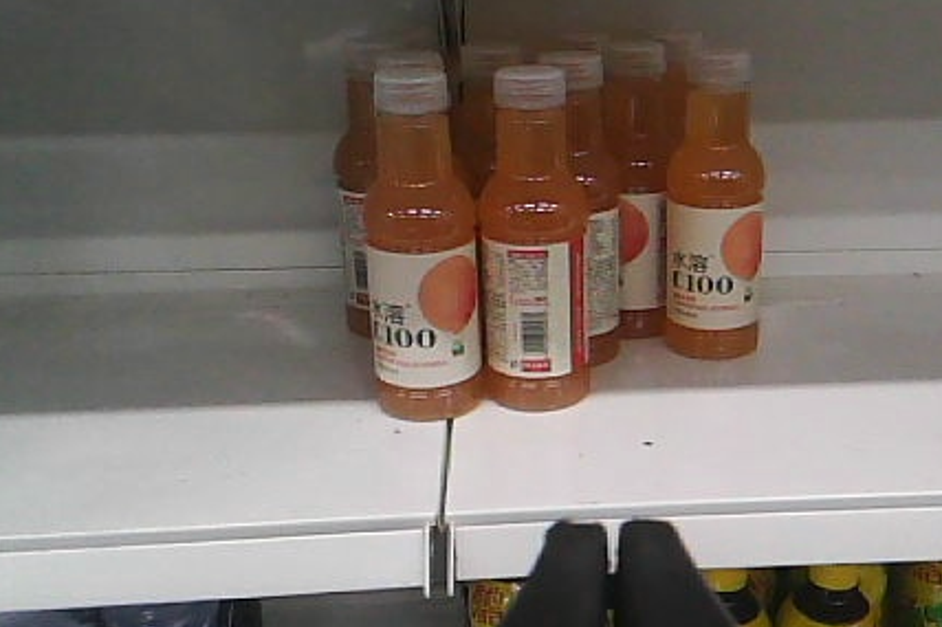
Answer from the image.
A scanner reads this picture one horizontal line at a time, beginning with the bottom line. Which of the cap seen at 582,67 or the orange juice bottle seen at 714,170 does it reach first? The orange juice bottle
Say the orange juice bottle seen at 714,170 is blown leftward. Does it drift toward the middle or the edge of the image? The middle
